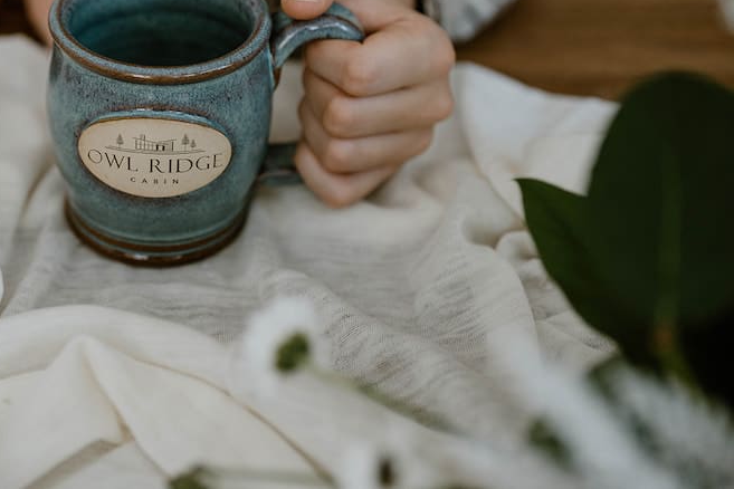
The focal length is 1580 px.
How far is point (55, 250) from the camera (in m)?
0.637
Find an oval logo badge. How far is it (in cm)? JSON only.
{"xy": [153, 155], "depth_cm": 58.3}
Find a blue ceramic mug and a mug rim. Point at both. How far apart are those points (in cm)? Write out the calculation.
Blue ceramic mug: at (168, 105), depth ≈ 57.2 cm
Mug rim: at (164, 70), depth ≈ 56.6 cm
Offset in the image plane ≈ 1.2 cm
Depth offset = 57.2 − 56.6 = 0.6 cm
Total distance = √(offset in the image plane² + depth offset²) = √(1.2² + 0.6²) = 1.3 cm
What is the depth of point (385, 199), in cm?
67.7
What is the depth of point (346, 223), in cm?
65.7
